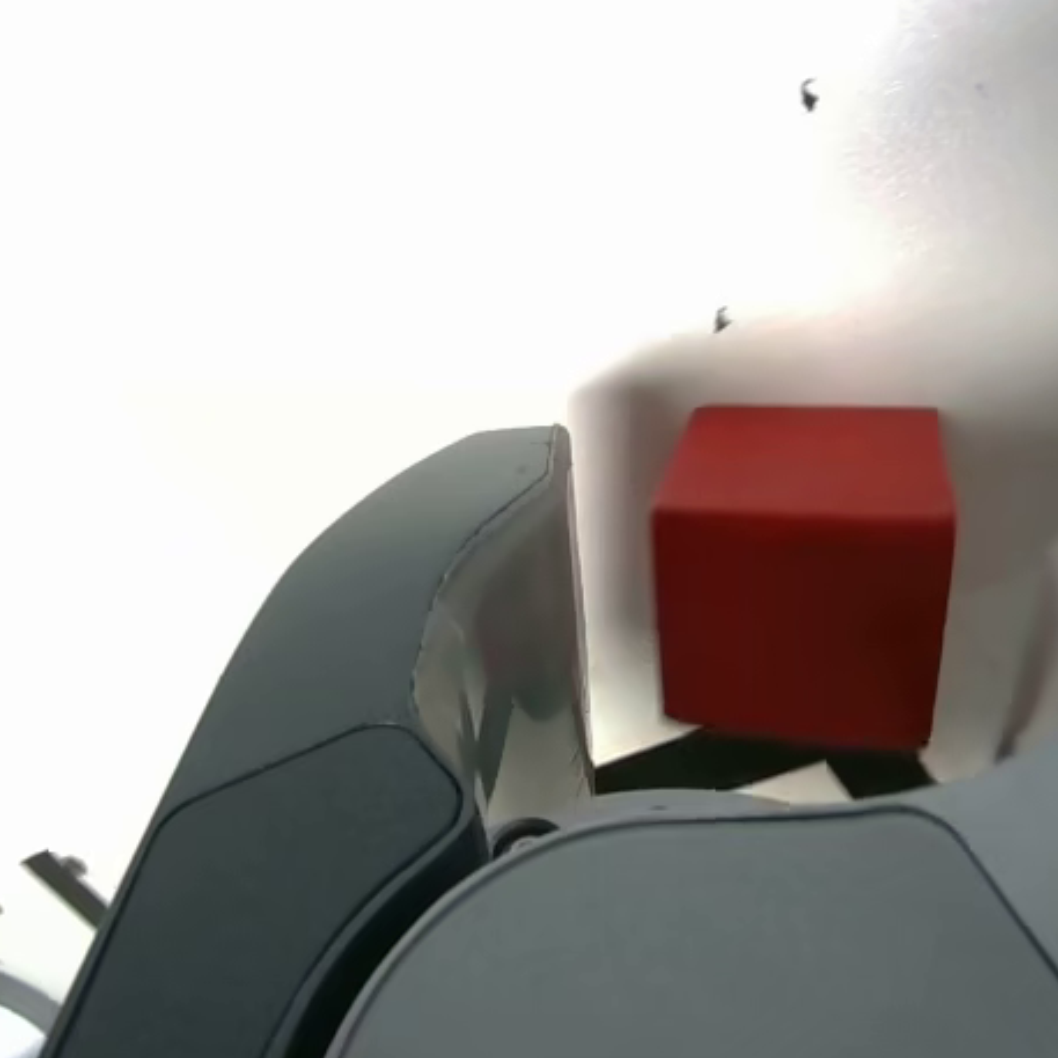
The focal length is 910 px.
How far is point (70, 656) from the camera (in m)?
0.24
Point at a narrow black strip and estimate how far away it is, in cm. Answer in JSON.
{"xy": [702, 760], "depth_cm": 19.9}
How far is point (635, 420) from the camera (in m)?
0.16
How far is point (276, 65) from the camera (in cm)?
14.9
